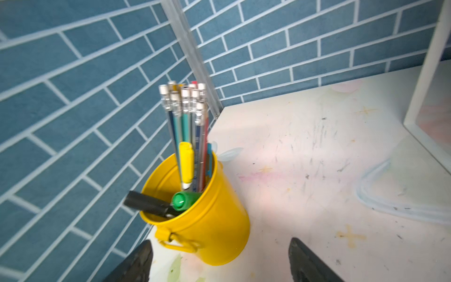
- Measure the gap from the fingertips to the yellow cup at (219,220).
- 68 mm.
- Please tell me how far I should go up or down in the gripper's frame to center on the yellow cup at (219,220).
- 44 mm down.
